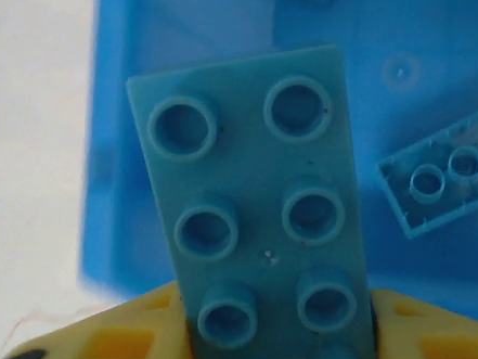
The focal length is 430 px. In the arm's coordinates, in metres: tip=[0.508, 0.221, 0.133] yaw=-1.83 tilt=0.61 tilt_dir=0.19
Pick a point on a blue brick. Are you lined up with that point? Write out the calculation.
Blue brick: pixel (246, 138)
Where the gripper would land if lowered straight down: (288, 307)
Error right in the picture ≈ 0.002 m
Error up in the picture ≈ 0.034 m
Picture right, in the arm's axes = (cos(yaw), sin(yaw)) = (cos(-1.83), sin(-1.83)) = (-0.256, -0.967)
Picture up, in the arm's axes = (-sin(yaw), cos(yaw)) = (0.967, -0.256)
Move = error right * picture right + error up * picture up = 0.002 * (-0.256, -0.967) + 0.034 * (0.967, -0.256) = (0.032, -0.011) m
New position = tip + move = (0.508, 0.221) + (0.032, -0.011) = (0.540, 0.210) m
Length of the move = sqrt(0.032^2 + (-0.011)^2) = 0.034 m
Lined up (within 0.02 m)? 0.034 >= 0.02, so no
